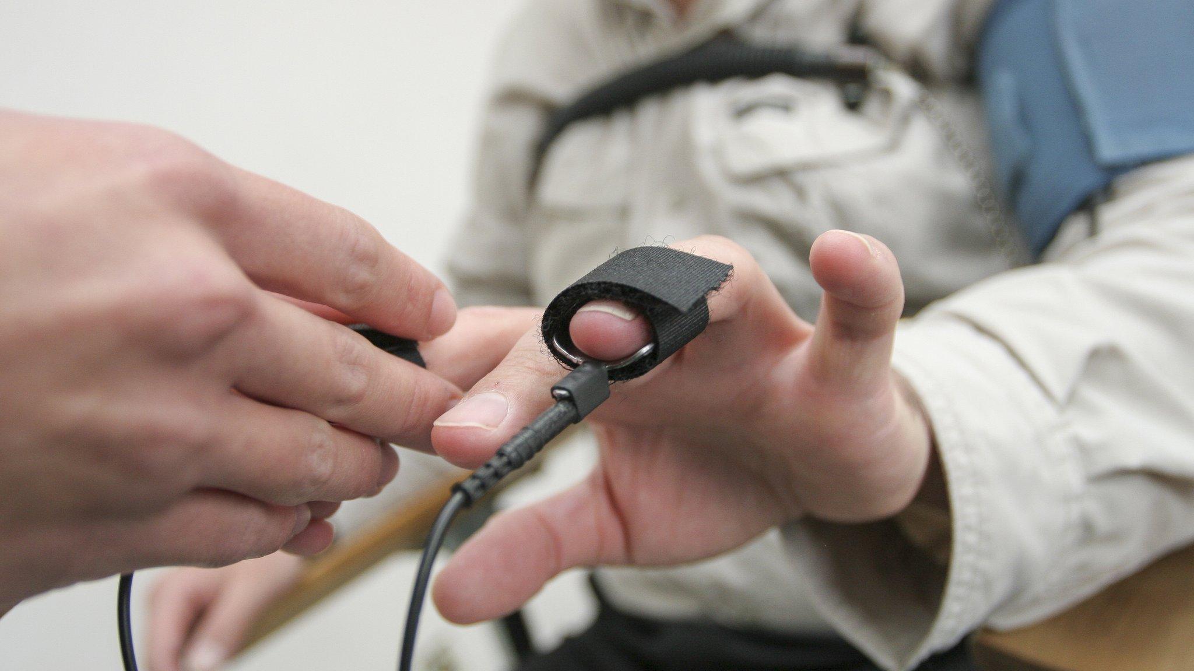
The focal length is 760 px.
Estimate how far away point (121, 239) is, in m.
0.147
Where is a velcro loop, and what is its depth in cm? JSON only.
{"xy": [645, 293], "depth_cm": 18.1}
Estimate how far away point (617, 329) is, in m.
0.186
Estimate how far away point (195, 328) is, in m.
0.152
